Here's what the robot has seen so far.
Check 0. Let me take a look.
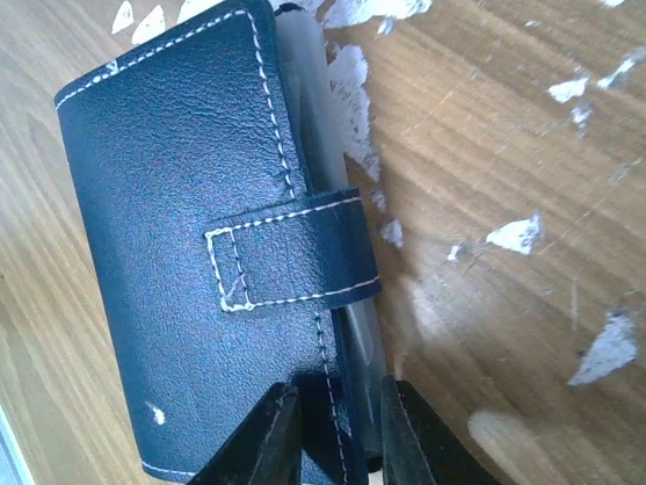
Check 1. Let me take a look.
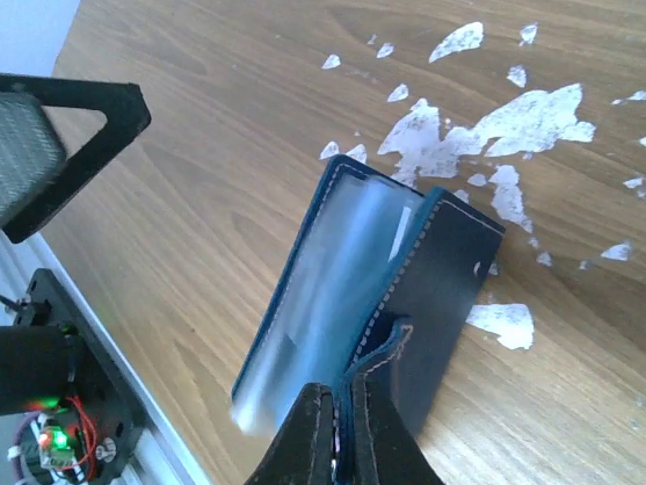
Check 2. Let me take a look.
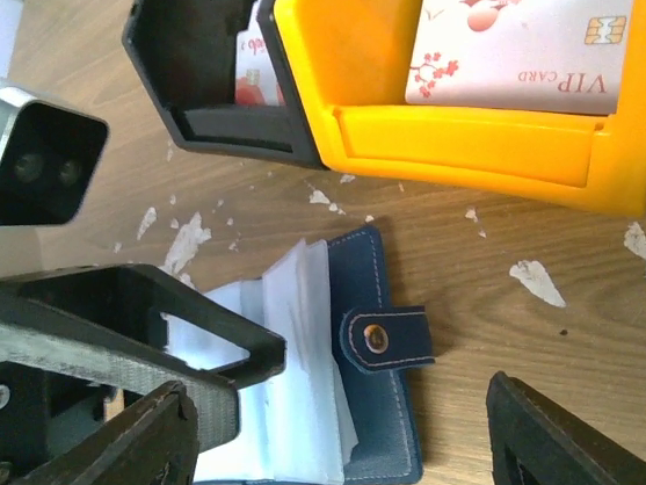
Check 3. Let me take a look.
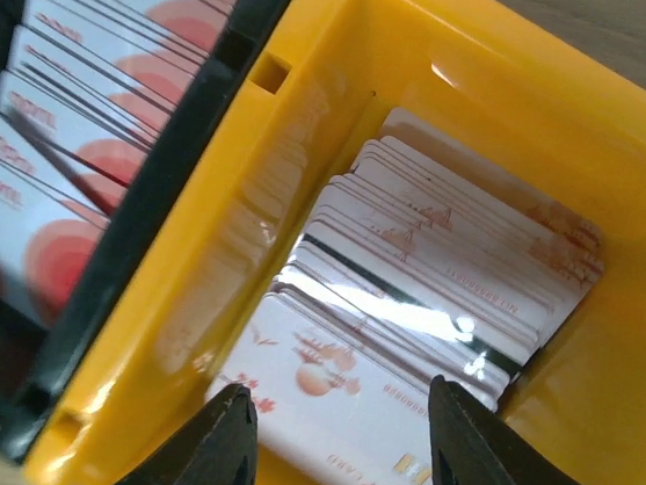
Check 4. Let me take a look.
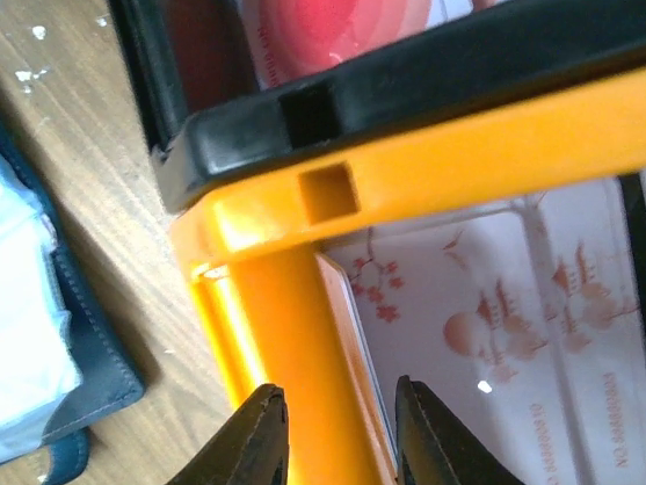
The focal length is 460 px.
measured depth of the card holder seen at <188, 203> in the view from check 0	10 cm
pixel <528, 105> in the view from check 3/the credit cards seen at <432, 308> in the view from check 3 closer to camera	pixel <528, 105> in the view from check 3
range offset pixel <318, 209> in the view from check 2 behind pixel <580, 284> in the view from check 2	8 cm
